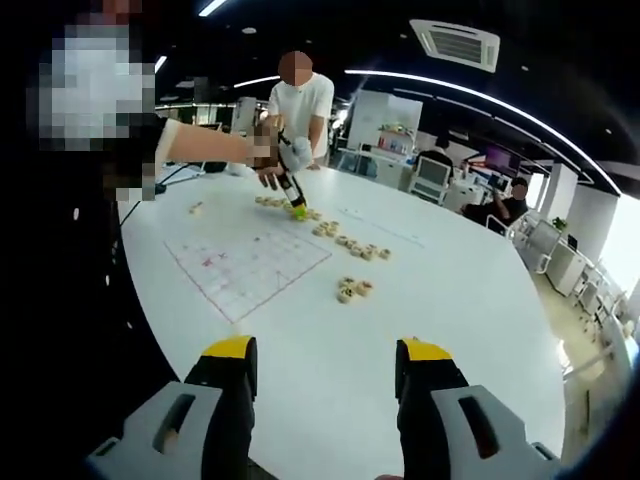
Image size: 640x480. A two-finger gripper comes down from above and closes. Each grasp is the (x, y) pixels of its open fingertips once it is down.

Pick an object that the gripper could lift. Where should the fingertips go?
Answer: [[333, 297], [373, 287]]

